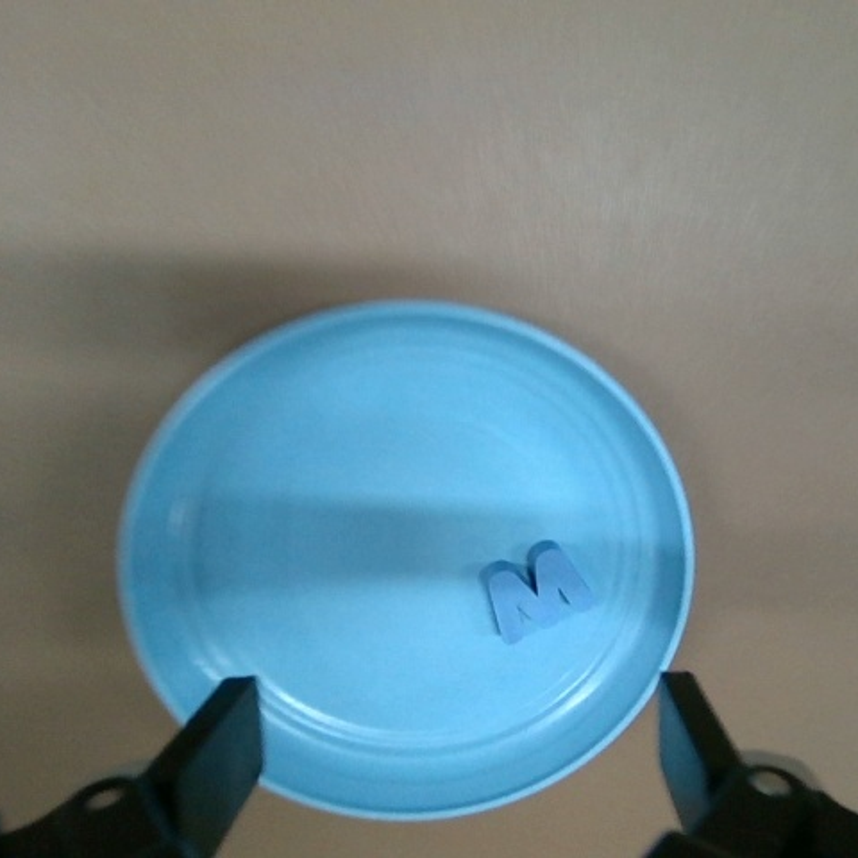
**Measure how far the blue plate at pixel <329, 492> is from the gripper's fingertips.
A: 3.9 cm
B: 10.4 cm
C: 17.0 cm
D: 6.4 cm**
B: 10.4 cm

